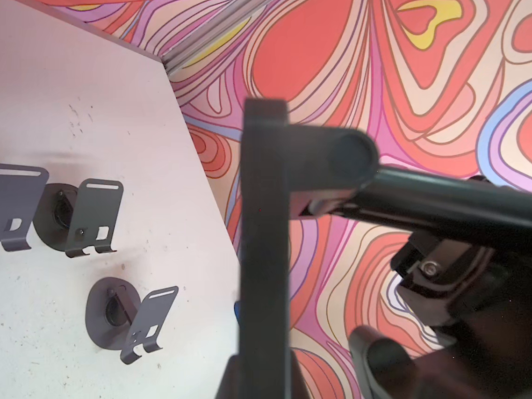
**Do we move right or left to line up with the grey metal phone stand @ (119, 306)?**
Left.

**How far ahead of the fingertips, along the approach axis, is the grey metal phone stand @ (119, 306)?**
About 23.7 cm.

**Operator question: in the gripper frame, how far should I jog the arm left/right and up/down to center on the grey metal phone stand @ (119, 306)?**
Left: 16.3 cm, down: 20.9 cm.

